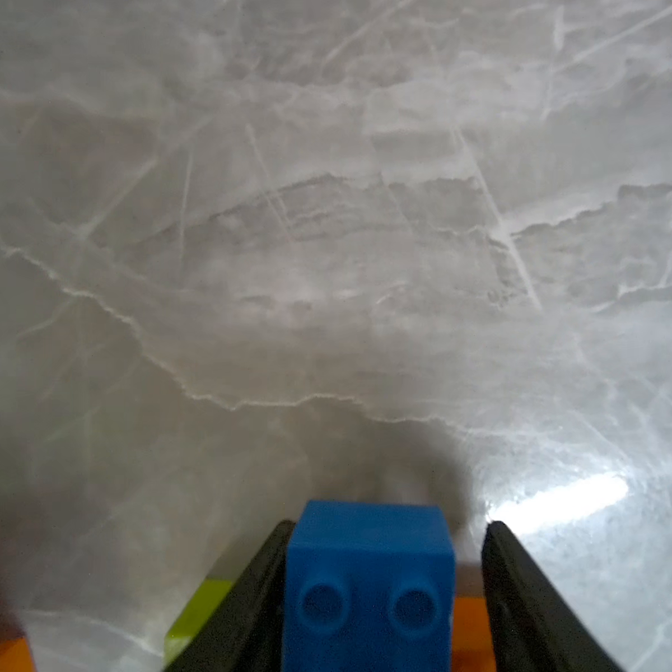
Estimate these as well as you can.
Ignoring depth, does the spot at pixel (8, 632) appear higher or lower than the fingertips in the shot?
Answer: Lower
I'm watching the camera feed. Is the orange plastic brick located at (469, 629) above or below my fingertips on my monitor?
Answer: Below
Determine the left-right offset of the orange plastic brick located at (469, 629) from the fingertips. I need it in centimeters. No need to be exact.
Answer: Right by 2 centimeters
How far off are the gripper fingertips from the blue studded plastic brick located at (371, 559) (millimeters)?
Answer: Around 28 millimeters
